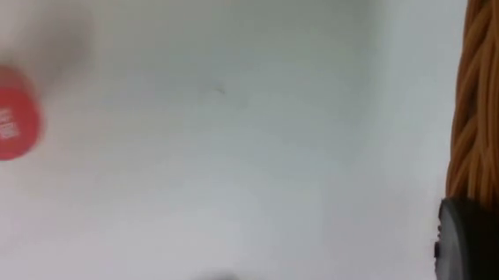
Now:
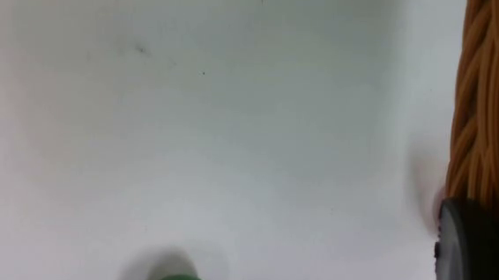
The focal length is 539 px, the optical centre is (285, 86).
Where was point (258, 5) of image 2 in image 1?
[322, 58]
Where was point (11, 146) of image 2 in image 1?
[103, 170]
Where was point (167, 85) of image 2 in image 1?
[238, 124]
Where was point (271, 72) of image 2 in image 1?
[326, 119]
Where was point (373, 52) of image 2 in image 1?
[414, 107]
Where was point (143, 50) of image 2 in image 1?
[223, 91]
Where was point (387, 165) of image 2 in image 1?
[416, 211]
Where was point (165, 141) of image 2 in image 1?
[231, 174]
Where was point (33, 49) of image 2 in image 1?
[134, 85]
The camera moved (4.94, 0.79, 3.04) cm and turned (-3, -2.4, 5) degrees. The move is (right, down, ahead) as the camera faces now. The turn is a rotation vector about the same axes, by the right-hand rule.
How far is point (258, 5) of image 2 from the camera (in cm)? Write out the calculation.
In image 1: (322, 58)
Lens distortion: small
Corrected for the turn = (322, 58) rotated by (3, 2.4, -5) degrees = (341, 25)
Shift in x = 341 - 258 = 83 px
Pixels from centre = 341 - 285 = 56 px
Depth = (focal length * move right - pixels from centre * move ahead) / shift = (539 * 4.94 - 56 * 3.04) / 83 = (2662.66 - 170.24) / 83 = 2492.42 / 83 = 30.0 cm
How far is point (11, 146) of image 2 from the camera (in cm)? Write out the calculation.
In image 1: (103, 170)
Lens distortion: small
Corrected for the turn = (103, 170) rotated by (3, 2.4, -5) degrees = (136, 155)
Shift in x = 136 - 11 = 125 px
Pixels from centre = 136 - 285 = -149 px
Depth = (focal length * move right - pixels from centre * move ahead) / shift = (539 * 4.94 - (-149) * 3.04) / 125 = (2662.66 - (-452.96)) / 125 = 3115.62 / 125 = 24.9 cm
